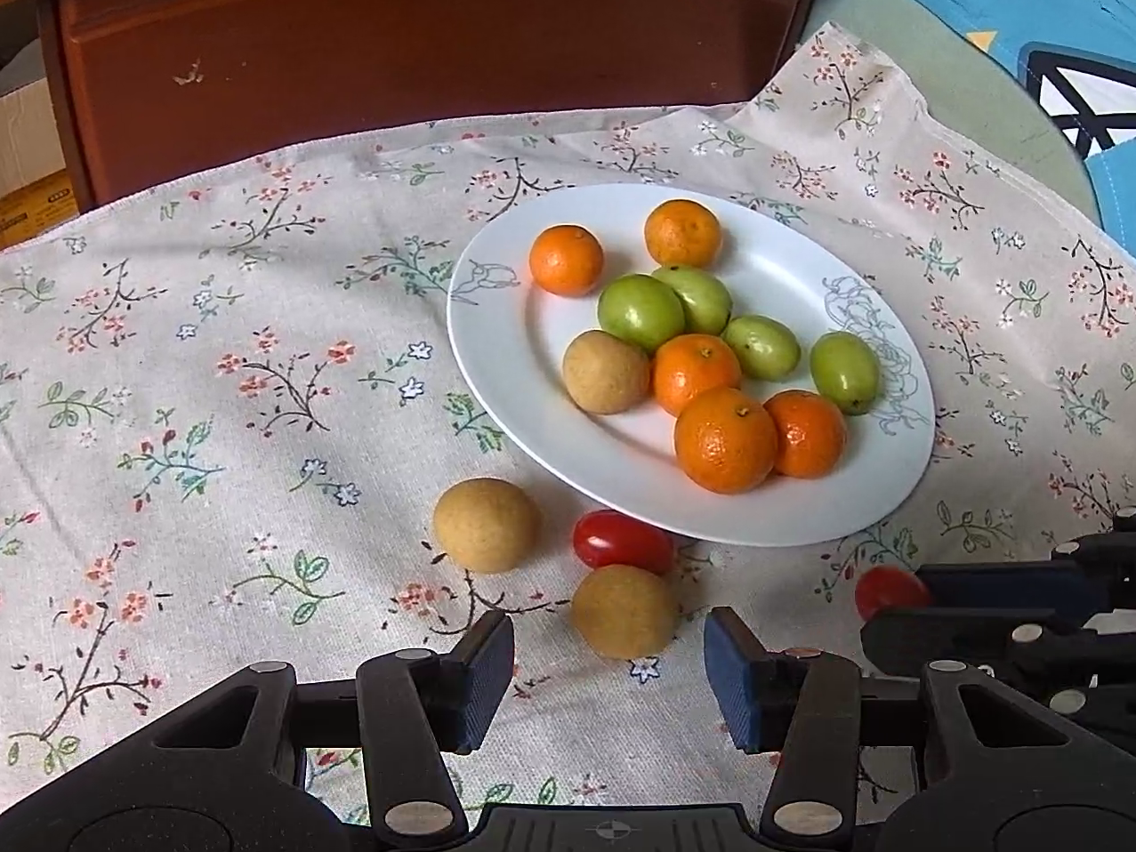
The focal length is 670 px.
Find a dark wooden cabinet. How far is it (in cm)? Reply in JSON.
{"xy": [437, 28], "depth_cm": 27.5}
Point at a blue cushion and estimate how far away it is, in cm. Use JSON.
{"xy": [1104, 72], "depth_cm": 22.6}
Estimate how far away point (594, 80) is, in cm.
34.7
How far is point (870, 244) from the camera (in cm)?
35.0
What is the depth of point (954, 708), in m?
0.079
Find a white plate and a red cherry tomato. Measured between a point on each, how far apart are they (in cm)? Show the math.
White plate: pixel (525, 421), depth ≈ 20.9 cm
Red cherry tomato: pixel (621, 542), depth ≈ 19.0 cm
Gap in the image plane ≈ 4.7 cm
Depth gap = 20.9 − 19.0 = 1.9 cm
Total distance = √(gap in the image plane² + depth gap²) = √(4.7² + 1.9²) = 5.1 cm
